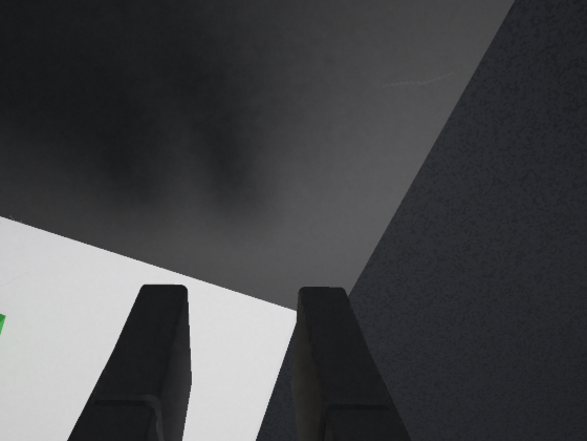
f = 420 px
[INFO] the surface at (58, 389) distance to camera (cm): 15.9
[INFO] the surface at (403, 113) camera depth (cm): 12.5
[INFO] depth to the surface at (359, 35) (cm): 11.6
